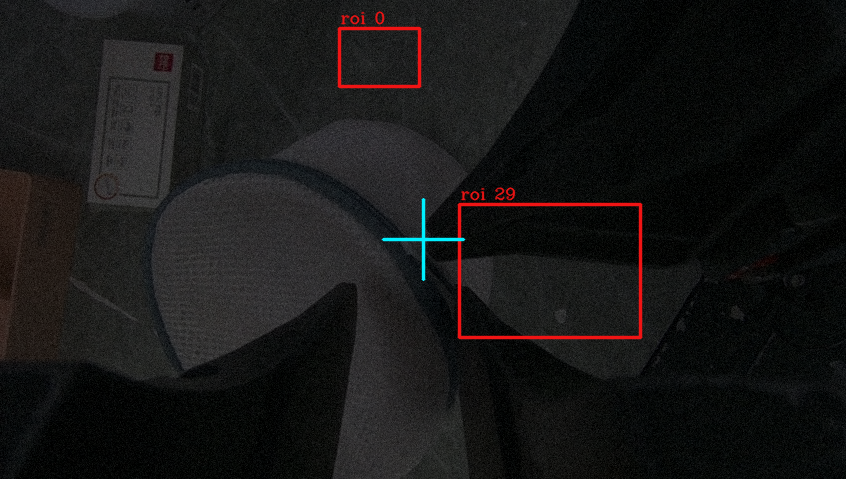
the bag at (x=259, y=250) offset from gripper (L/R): 2.4 inches to the left
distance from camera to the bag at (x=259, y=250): 6.9 inches
